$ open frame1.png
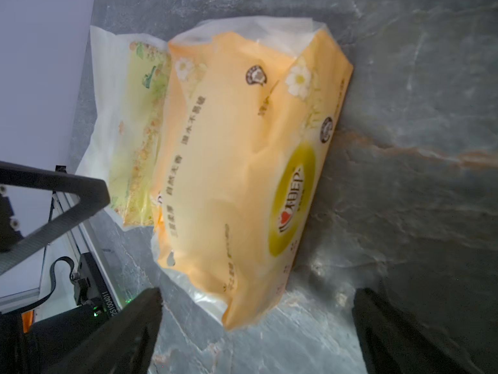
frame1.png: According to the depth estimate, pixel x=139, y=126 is 15 centimeters from the camera.
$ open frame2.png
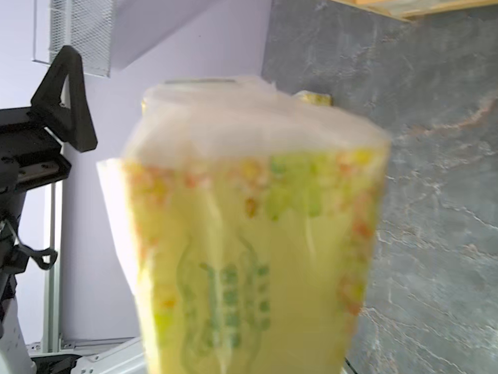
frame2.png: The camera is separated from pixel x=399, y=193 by 32 centimeters.
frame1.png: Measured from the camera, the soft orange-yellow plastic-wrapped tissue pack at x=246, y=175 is 8 centimeters away.
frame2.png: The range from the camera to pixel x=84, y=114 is 28 centimeters.
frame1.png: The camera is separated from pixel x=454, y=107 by 8 centimeters.
